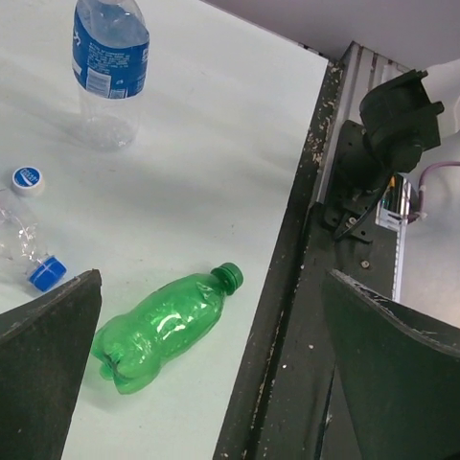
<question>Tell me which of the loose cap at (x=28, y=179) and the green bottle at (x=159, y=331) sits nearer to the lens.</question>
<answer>green bottle</answer>
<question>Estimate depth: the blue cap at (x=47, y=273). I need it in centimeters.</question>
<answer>34.3</answer>
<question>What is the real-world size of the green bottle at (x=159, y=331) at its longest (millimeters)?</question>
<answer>162</answer>
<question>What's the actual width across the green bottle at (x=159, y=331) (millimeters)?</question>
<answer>58</answer>
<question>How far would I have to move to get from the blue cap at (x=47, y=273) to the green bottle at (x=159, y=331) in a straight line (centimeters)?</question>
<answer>12.2</answer>
